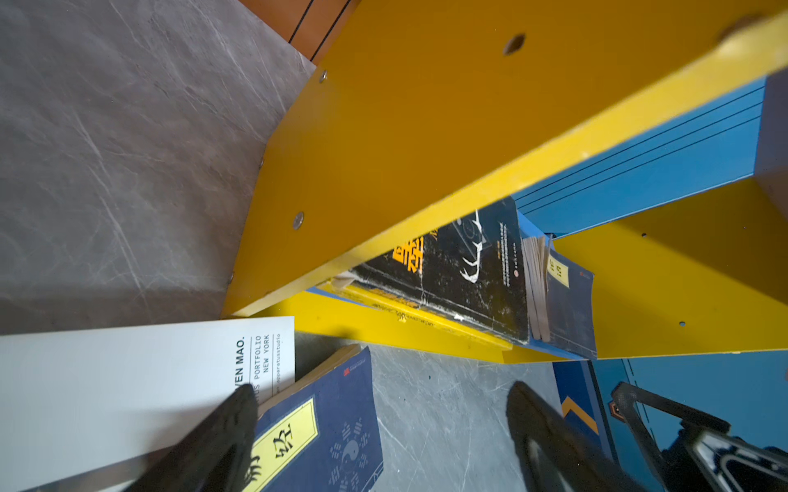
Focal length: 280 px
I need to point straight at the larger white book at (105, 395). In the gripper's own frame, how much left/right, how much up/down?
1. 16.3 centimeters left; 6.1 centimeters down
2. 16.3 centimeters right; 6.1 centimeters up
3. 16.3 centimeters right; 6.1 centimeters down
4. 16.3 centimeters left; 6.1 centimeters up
1.
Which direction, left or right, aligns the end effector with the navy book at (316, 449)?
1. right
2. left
2.
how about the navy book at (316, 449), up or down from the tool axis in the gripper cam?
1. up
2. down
2.
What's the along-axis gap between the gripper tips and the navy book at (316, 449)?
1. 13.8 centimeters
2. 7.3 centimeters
2.
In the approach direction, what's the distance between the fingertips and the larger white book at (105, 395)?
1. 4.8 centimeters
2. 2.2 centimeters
1.
